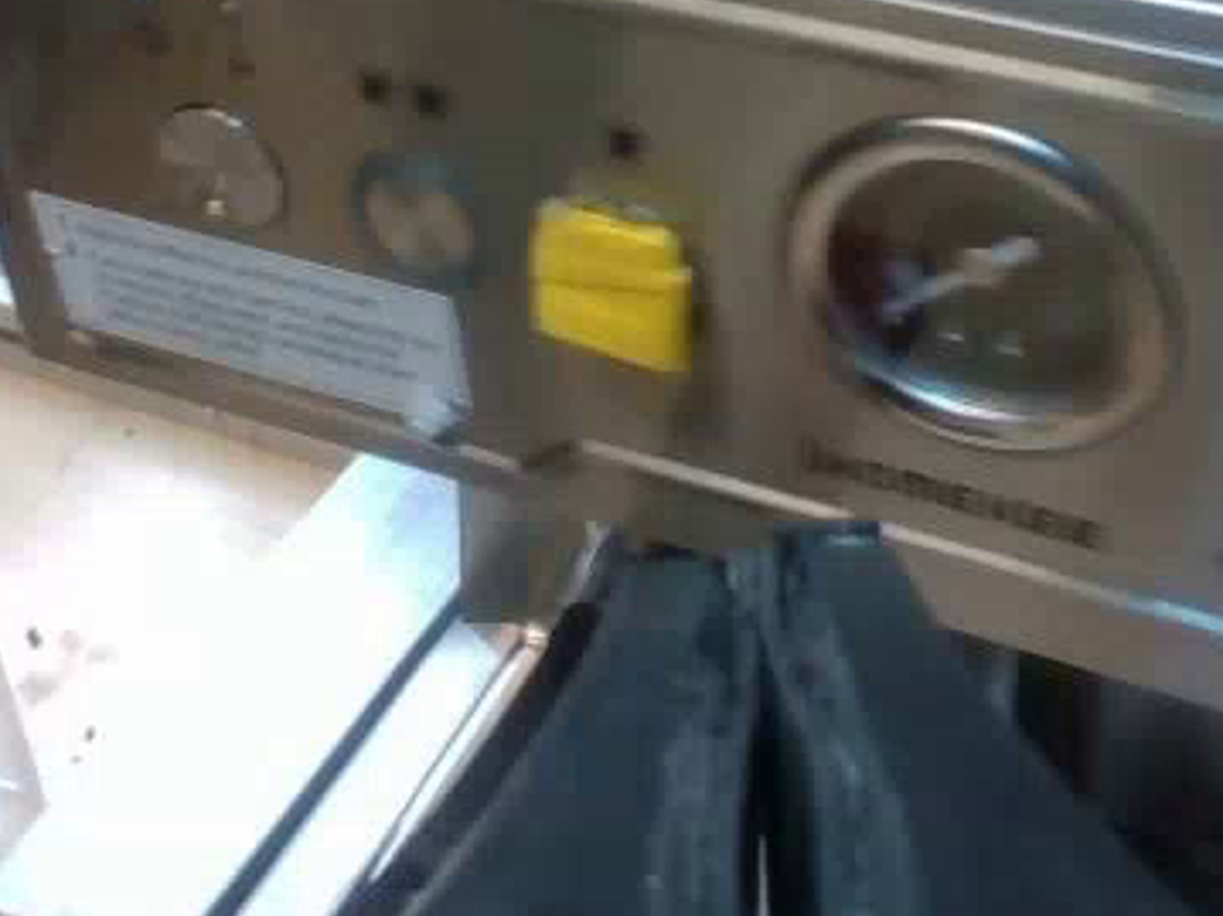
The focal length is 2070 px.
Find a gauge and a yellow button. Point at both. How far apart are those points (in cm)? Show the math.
Gauge: at (969, 263), depth ≈ 23.8 cm
Yellow button: at (611, 280), depth ≈ 25.2 cm
Offset across the image ≈ 4.2 cm
Depth offset = 25.2 - 23.8 = 1.4 cm
Total distance = sqrt(offset across the image^2 + depth offset^2) = sqrt(4.2^2 + 1.4^2) = 4.4 cm
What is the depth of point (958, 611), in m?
0.27
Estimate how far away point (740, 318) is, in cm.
25.4
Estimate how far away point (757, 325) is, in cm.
25.3
